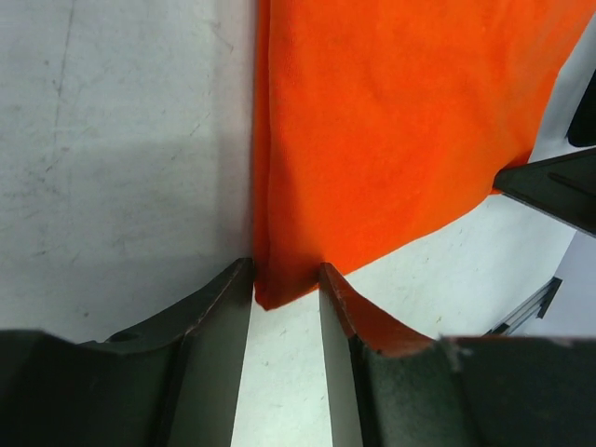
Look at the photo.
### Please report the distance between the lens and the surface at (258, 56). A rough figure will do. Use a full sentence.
The camera sees the surface at (258, 56) at a depth of 12 cm.

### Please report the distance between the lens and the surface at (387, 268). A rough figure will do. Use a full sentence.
The camera sees the surface at (387, 268) at a depth of 23 cm.

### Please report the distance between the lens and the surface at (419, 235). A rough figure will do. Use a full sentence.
The camera sees the surface at (419, 235) at a depth of 22 cm.

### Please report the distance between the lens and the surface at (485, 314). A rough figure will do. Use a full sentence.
The camera sees the surface at (485, 314) at a depth of 44 cm.

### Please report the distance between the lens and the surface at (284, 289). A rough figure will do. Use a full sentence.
The camera sees the surface at (284, 289) at a depth of 16 cm.

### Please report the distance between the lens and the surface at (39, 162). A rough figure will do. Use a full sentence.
The camera sees the surface at (39, 162) at a depth of 9 cm.

